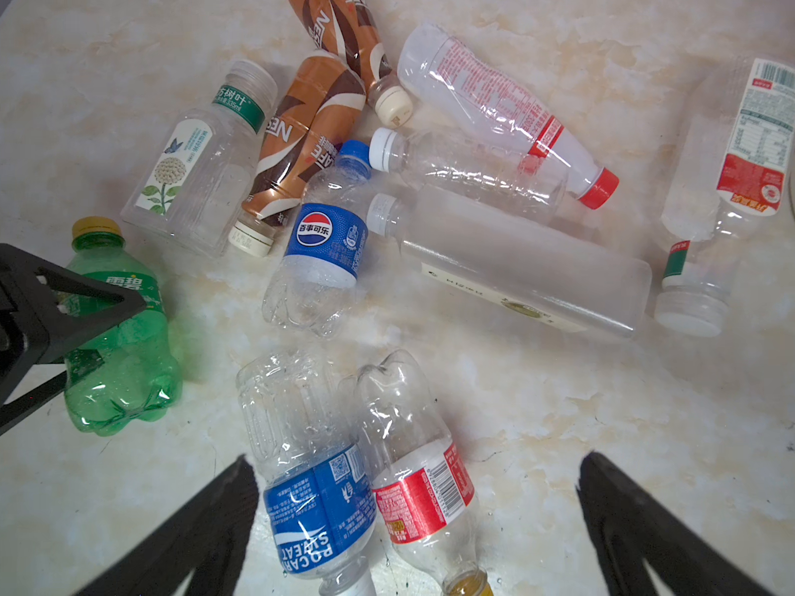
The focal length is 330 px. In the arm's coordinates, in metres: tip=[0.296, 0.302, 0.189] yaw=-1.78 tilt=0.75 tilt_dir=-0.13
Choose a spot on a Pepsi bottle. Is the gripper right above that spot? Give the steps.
Pepsi bottle: at (309, 296)
Going straight down, the gripper lands at: (429, 423)
Error right in the image: about -0.081 m
Error up in the image: about 0.080 m
Image right, in the arm's axes = (cos(yaw), sin(yaw)) = (cos(-1.78), sin(-1.78)) = (-0.208, -0.978)
Image up, in the arm's axes = (-sin(yaw), cos(yaw)) = (0.978, -0.208)
Move = error right * image right + error up * image up = -0.081 * (-0.208, -0.978) + 0.080 * (0.978, -0.208) = (0.095, 0.063) m
New position = tip + move = (0.296, 0.302) + (0.095, 0.063) = (0.391, 0.365) m
Distance to move = sqrt(0.095^2 + 0.063^2) = 0.114 m
Lined up (within 0.02 m)? 0.114 >= 0.02, so no
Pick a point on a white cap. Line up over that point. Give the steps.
White cap: at (693, 313)
Going straight down, the gripper lands at: (429, 423)
Error right in the image: about 0.185 m
Error up in the image: about 0.066 m
Image right, in the arm's axes = (cos(yaw), sin(yaw)) = (cos(-1.78), sin(-1.78)) = (-0.208, -0.978)
Image up, in the arm's axes = (-sin(yaw), cos(yaw)) = (0.978, -0.208)
Move = error right * image right + error up * image up = 0.185 * (-0.208, -0.978) + 0.066 * (0.978, -0.208) = (0.026, -0.195) m
New position = tip + move = (0.296, 0.302) + (0.026, -0.195) = (0.322, 0.107) m
Distance to move = sqrt(0.026^2 + (-0.195)^2) = 0.197 m
Lined up to begin with (within 0.02 m)? 0.197 >= 0.02, so no
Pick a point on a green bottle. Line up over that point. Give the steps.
Green bottle: at (123, 375)
Going straight down, the gripper lands at: (429, 423)
Error right in the image: about -0.205 m
Error up in the image: about 0.030 m
Image right, in the arm's axes = (cos(yaw), sin(yaw)) = (cos(-1.78), sin(-1.78)) = (-0.208, -0.978)
Image up, in the arm's axes = (-sin(yaw), cos(yaw)) = (0.978, -0.208)
Move = error right * image right + error up * image up = -0.205 * (-0.208, -0.978) + 0.030 * (0.978, -0.208) = (0.072, 0.194) m
New position = tip + move = (0.296, 0.302) + (0.072, 0.194) = (0.368, 0.496) m
Distance to move = sqrt(0.072^2 + 0.194^2) = 0.207 m
Lined up to begin with (within 0.02 m)? 0.207 >= 0.02, so no
